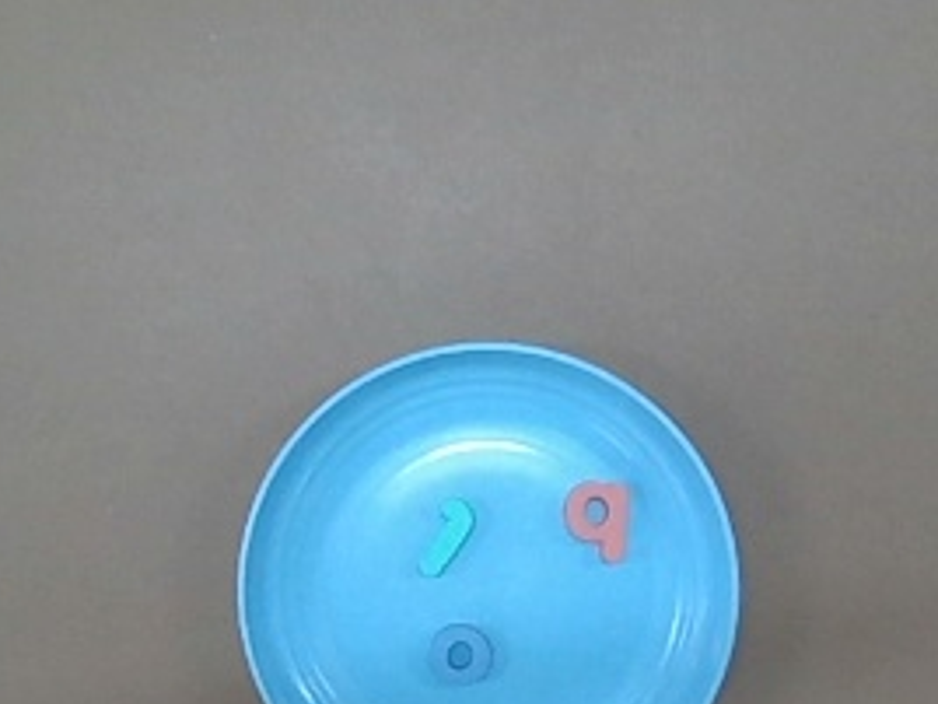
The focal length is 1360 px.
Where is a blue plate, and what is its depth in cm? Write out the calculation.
Position in the image: (491, 541)
Edges: (239, 590), (736, 590)
Apparent span = 736 - 239 = 497 px
Real span ≈ 19.6 cm
Distance from the camera = focal length · real span / apparent span = 1360 · 19.6 / 497 = 53.6 cm
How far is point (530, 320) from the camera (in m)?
0.547
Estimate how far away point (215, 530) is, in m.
0.556
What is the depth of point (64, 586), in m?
0.559
